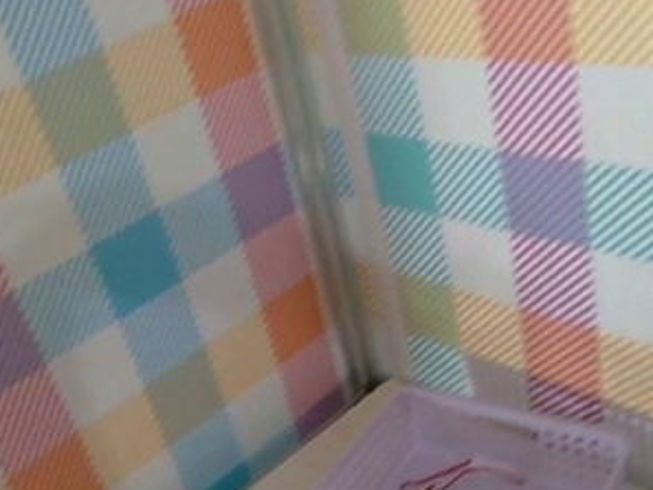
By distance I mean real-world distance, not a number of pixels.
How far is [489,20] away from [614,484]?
0.425 m

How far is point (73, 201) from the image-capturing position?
824 millimetres

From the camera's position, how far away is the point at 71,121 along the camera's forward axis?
80.7 cm

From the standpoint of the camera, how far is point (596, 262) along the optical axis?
80.6cm

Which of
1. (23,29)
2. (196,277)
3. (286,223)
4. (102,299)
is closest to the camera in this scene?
(23,29)

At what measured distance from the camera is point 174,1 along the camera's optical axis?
861mm

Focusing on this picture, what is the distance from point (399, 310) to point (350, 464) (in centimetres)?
23.3

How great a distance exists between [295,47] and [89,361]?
0.402 meters

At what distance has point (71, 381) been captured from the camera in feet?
2.819

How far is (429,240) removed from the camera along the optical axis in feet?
3.135

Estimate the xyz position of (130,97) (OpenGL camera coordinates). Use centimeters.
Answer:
(-19.4, 14.5, -84.6)

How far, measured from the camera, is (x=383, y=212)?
989 millimetres

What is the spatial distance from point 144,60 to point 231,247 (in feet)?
0.770

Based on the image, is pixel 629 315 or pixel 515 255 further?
pixel 515 255

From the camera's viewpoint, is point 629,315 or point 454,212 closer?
point 629,315

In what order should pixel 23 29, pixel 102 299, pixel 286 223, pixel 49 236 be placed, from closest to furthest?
pixel 23 29 < pixel 49 236 < pixel 102 299 < pixel 286 223

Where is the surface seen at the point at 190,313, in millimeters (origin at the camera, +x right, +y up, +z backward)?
(-152, -76, -949)

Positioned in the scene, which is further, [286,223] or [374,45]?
[286,223]

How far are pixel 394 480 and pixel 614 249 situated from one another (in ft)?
1.133

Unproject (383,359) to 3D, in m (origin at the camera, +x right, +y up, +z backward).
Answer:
(0.072, -0.149, -1.126)

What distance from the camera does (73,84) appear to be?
80.2 cm

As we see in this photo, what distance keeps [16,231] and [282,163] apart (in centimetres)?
33.0

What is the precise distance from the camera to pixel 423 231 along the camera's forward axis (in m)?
0.956
